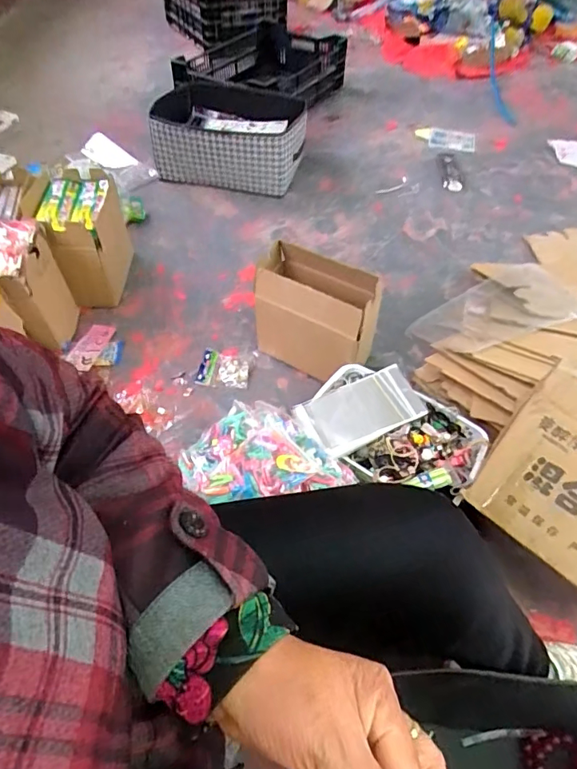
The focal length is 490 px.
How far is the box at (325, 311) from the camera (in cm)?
97.7
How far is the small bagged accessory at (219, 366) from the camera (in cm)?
101.5
